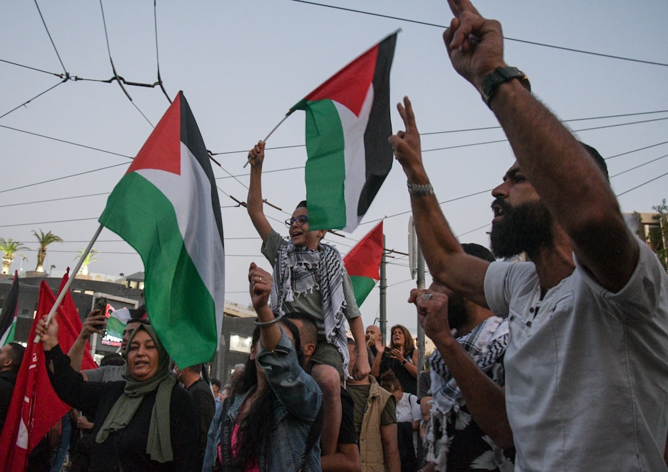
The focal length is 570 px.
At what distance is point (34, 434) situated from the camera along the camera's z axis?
485cm

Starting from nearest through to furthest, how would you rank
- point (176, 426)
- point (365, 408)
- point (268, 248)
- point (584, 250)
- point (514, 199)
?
point (584, 250) < point (514, 199) < point (176, 426) < point (268, 248) < point (365, 408)

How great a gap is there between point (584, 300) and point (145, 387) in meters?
3.10

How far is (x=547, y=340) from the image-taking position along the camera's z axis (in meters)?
1.61

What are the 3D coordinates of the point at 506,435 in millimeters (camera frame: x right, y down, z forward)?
(648, 750, 2145)

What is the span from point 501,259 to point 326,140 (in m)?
2.27

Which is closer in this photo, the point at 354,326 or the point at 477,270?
the point at 477,270

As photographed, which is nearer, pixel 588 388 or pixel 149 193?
pixel 588 388

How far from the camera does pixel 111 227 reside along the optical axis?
3.89 meters

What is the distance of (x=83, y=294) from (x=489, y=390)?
3942 cm

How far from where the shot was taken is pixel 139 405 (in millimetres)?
3742

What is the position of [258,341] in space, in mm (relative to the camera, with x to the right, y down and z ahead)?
(-431, 605, 3275)

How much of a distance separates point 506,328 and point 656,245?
666 cm

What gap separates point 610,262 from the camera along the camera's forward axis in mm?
1322

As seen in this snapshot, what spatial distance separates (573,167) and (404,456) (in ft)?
17.8

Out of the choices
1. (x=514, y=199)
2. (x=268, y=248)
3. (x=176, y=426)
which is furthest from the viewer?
(x=268, y=248)

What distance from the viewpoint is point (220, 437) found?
3.17m

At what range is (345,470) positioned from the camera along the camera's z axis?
11.3 feet

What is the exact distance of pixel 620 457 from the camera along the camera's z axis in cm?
141

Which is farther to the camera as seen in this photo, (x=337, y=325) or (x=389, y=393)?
(x=389, y=393)

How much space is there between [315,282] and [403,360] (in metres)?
2.97

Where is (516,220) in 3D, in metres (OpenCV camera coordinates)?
(0.64, -0.05, 1.99)

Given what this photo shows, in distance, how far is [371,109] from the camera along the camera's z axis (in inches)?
167
